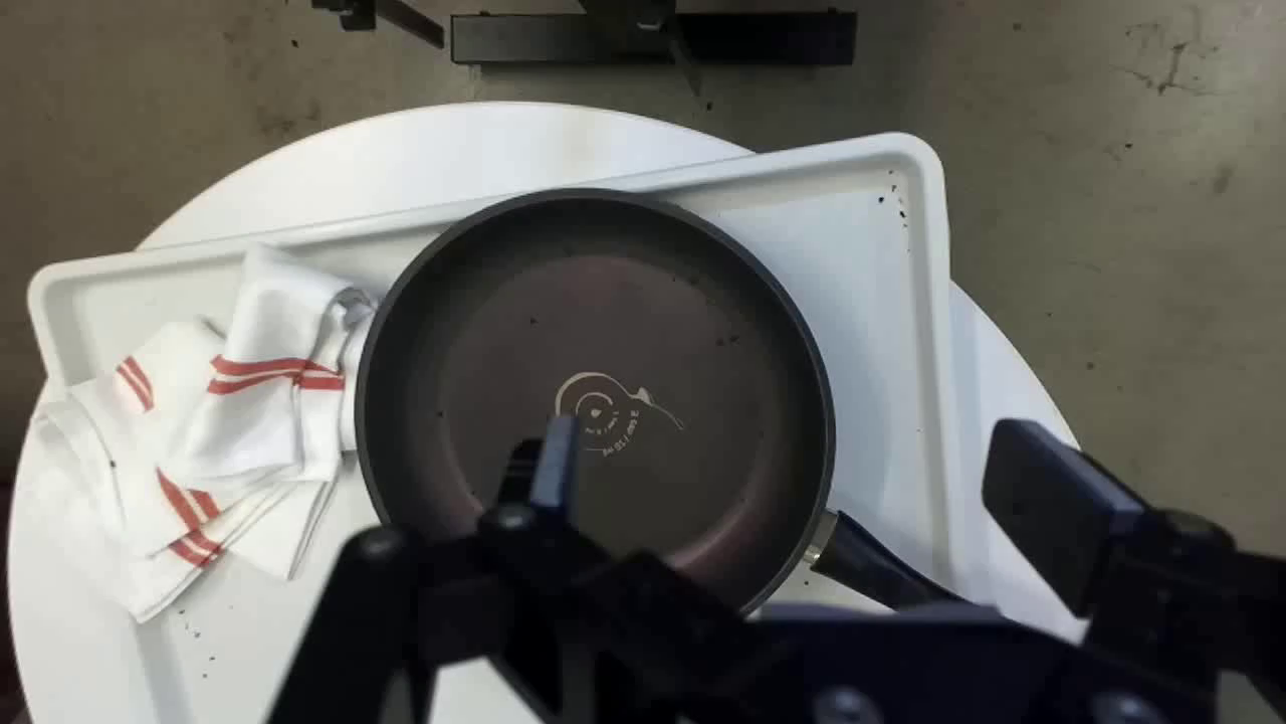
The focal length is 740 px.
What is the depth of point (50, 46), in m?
1.31
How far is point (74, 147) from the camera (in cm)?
134.7
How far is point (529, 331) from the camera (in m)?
0.51
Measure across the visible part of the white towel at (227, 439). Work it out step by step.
Physical span ≈ 19.0 cm
Opposite edges: (151, 338), (305, 544)
Apparent span = √((305 - 151)² + (544 - 338)²) = 257 px
